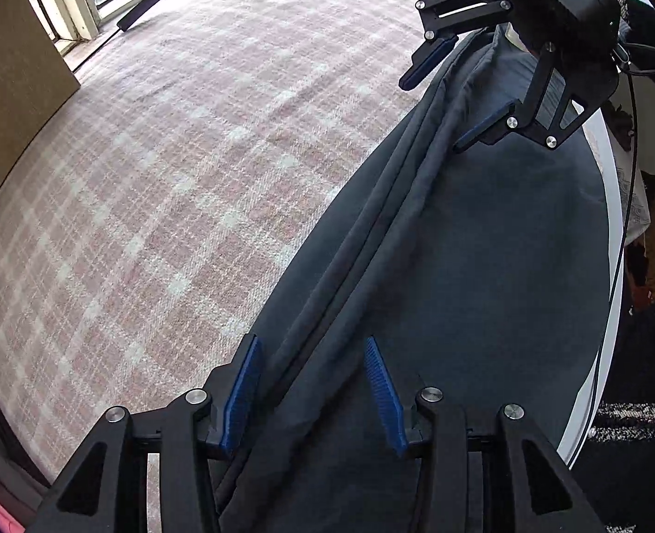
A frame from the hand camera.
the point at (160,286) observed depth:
125 mm
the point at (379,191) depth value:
134 mm
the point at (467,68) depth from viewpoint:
172 mm
